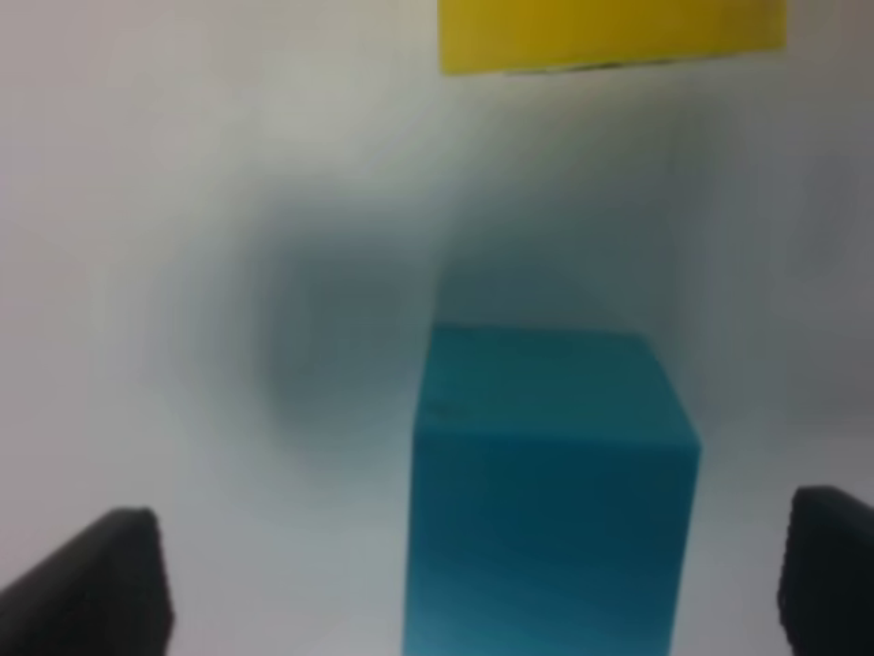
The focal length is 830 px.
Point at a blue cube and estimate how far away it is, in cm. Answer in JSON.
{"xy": [546, 479], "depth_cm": 11.5}
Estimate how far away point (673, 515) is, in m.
0.118
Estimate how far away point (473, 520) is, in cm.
11.8
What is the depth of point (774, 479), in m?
0.161
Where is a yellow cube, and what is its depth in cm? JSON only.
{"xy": [612, 29], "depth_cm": 10.1}
